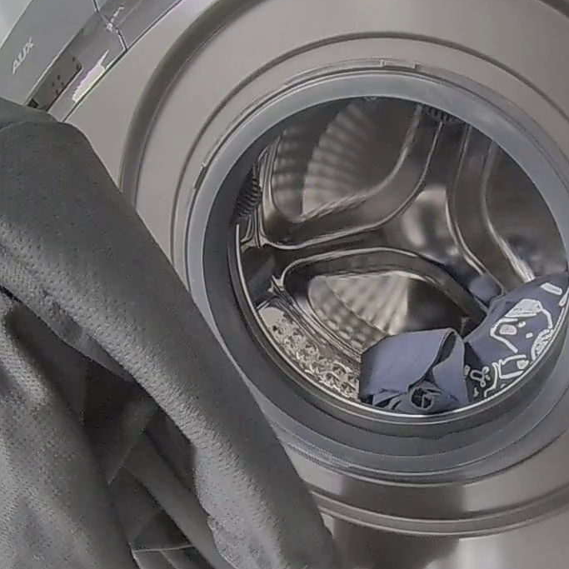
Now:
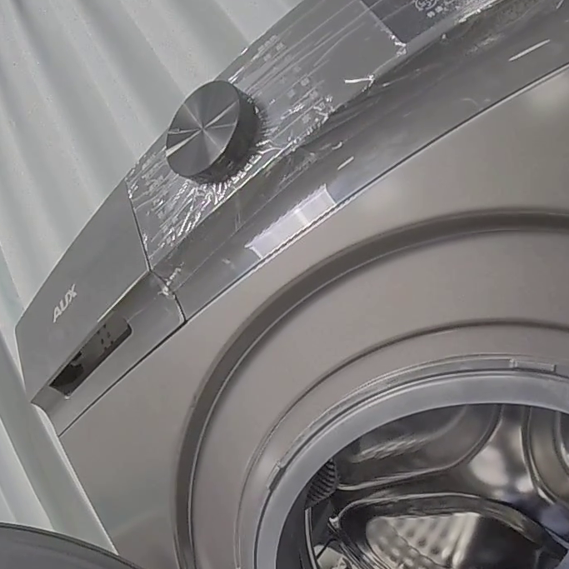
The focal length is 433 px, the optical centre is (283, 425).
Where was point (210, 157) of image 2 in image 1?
out of view
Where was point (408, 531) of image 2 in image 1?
[349, 299]
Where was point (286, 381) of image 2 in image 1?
[208, 94]
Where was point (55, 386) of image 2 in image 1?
hidden
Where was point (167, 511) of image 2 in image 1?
hidden
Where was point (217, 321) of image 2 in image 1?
[152, 48]
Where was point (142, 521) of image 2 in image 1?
hidden
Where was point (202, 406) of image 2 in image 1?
[141, 124]
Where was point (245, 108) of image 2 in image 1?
out of view
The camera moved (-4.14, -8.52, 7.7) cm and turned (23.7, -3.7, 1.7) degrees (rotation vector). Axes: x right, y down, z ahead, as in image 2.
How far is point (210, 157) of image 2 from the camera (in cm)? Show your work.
Same point in image 1: out of view, so can't triangulate
Estimated depth ~ 21.3 cm
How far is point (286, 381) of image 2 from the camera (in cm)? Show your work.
Same point in image 1: (208, 94)
Lens distortion: too large to triangulate
Estimated depth ~ 26.8 cm
